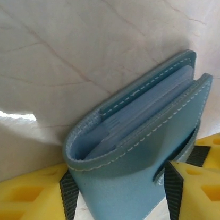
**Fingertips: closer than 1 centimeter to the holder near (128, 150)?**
no

